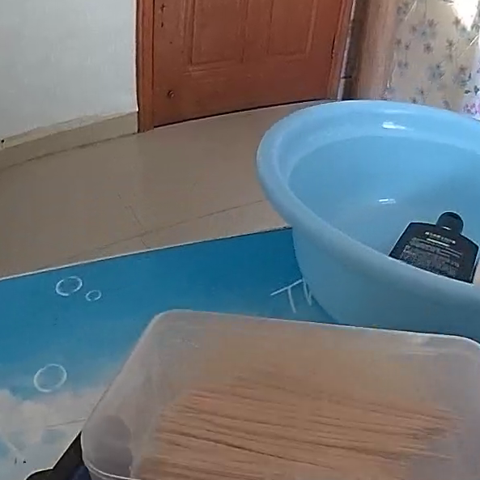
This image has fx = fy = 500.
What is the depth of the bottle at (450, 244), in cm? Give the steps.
Physical size ≈ 5.9 cm
Edge pixels: (404, 231), (478, 252)
Size in the image = √((478 - 404)² + (252 - 231)²) = 77 px
Depth = focal length · physical size / size in the image = 500 · 5.9 / 77 = 38.3 cm
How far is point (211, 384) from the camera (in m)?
0.105
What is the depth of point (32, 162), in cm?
142.6
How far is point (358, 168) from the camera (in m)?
0.395
